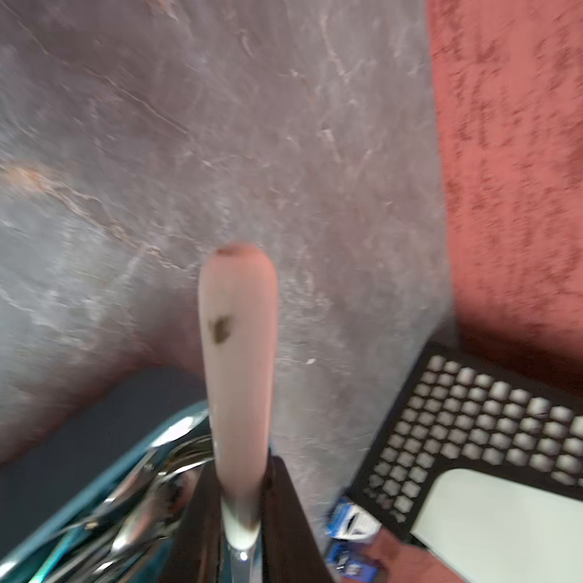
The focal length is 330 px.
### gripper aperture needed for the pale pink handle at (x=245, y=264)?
1.3 centimeters

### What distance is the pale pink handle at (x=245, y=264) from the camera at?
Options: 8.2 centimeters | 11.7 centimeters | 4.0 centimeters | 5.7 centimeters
5.7 centimeters

